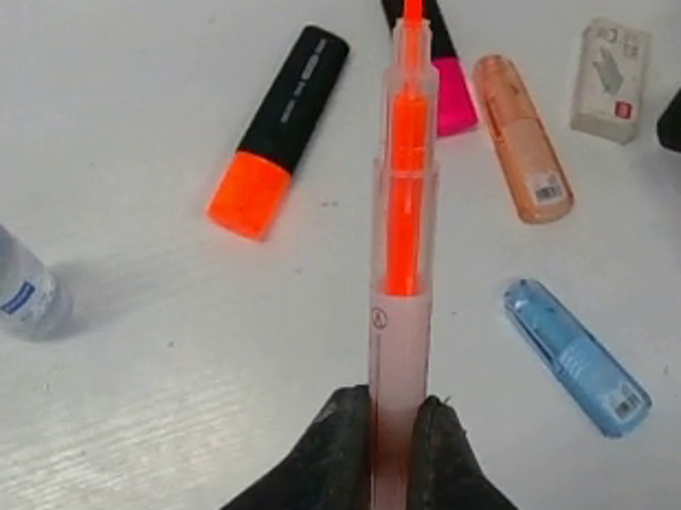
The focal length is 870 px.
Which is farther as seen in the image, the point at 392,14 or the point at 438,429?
the point at 392,14

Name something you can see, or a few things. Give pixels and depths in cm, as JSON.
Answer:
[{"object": "thin orange pen", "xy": [398, 247], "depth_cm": 12.7}, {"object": "orange-tipped highlighter", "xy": [277, 130], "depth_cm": 39.4}, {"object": "light-blue strip", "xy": [576, 357], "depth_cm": 37.9}]

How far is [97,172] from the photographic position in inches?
15.73

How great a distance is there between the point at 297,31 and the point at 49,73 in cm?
11.4

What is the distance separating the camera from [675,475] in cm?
38.0

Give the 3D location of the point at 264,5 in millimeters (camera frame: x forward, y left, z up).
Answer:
(427, 35, 118)

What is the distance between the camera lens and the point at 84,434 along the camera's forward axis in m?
0.369

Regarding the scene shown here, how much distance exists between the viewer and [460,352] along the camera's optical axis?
389mm

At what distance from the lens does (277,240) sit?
39.7cm

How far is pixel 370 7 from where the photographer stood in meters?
0.431

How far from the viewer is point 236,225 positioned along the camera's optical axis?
0.386 metres

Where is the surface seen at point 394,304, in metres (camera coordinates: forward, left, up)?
(0.129, -0.008, -0.007)

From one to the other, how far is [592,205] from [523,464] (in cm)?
13.0

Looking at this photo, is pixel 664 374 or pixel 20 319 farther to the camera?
pixel 664 374

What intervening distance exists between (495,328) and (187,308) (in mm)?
138

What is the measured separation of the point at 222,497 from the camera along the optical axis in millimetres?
366

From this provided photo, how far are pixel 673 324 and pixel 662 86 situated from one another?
0.403ft

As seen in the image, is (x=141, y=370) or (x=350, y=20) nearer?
(x=141, y=370)
